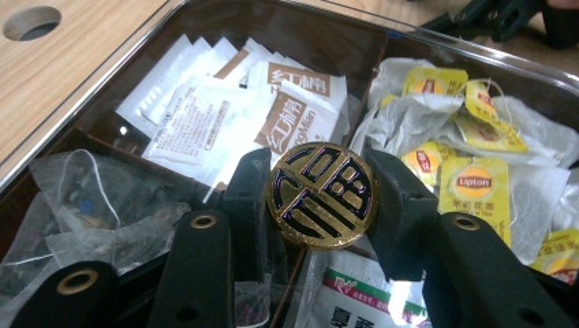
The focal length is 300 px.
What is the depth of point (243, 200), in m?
0.074
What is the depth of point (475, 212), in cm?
13.3
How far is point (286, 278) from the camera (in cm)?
11.7
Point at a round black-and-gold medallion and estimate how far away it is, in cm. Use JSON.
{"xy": [320, 189], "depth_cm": 8.8}
